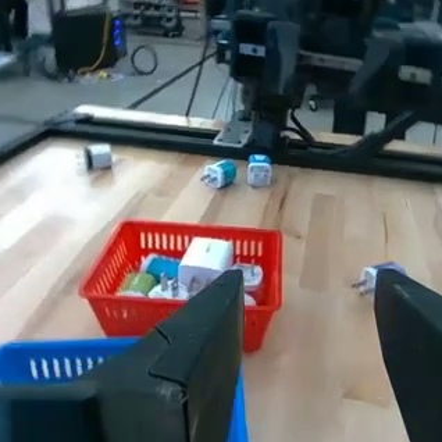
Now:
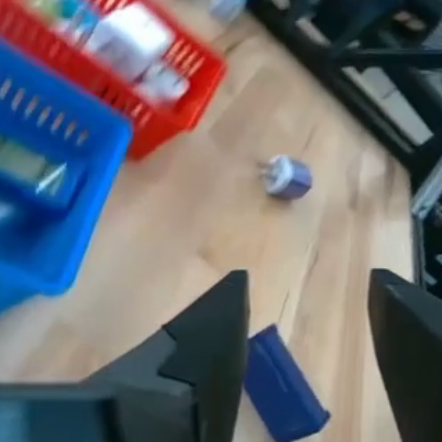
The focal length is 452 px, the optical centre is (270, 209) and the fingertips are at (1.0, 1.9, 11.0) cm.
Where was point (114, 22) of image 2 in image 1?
[188, 262]
